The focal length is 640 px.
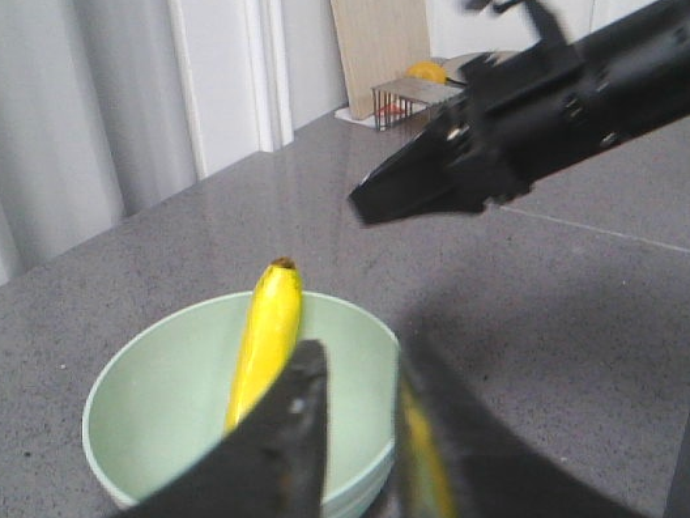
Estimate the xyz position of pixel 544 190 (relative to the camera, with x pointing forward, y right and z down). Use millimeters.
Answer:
(803, 251, -86)

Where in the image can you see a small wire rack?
(401, 100)

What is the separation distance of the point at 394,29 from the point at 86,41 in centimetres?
49.6

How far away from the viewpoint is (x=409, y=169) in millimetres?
335

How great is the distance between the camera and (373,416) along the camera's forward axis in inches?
17.41

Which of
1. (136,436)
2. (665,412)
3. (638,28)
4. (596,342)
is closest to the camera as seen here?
(638,28)

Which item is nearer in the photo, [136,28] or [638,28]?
[638,28]

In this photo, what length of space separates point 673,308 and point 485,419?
592mm

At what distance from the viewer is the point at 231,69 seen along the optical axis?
0.84m

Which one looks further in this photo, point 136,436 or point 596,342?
point 596,342

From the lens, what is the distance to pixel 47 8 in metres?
0.64

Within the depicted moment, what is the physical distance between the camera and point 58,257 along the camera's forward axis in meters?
0.70

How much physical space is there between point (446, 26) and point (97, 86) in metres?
0.68

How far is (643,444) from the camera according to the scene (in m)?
0.47

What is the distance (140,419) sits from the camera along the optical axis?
1.417 ft

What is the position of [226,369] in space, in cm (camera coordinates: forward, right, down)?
(49.0, -8.8, 8.2)

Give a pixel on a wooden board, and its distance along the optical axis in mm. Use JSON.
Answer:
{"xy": [378, 16], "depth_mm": 973}

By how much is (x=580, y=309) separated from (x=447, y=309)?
0.12 m

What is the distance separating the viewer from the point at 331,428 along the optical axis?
0.47 metres
